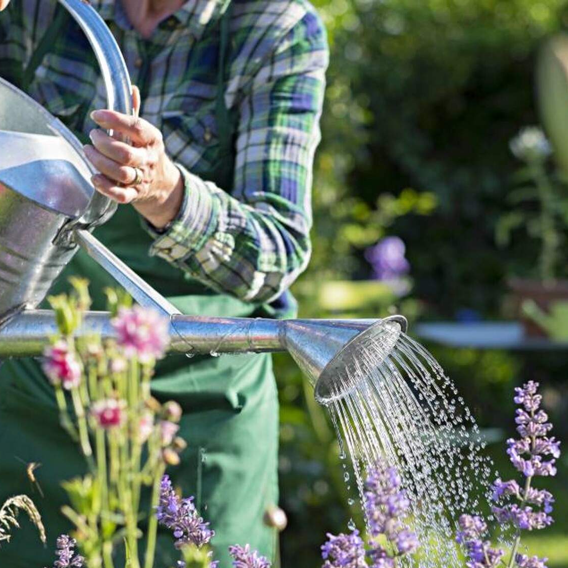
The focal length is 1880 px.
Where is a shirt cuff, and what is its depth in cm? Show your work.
Position in the image: (187, 221)
Edges: (170, 259), (206, 183)
Apparent size = sqrt((206 - 170)^2 + (259 - 183)^2) = 84 px
Real size ≈ 8.8 cm
Distance = focal length * real size / apparent size = 1880 * 8.8 / 84 = 197.0 cm
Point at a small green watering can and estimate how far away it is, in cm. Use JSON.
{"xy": [563, 317], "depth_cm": 442.5}
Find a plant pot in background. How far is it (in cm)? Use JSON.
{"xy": [539, 298], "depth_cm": 475.9}
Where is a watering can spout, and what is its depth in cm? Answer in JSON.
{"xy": [232, 336], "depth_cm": 169.1}
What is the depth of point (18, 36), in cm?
219.0
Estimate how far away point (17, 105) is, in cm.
191.2
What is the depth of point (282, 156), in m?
2.099
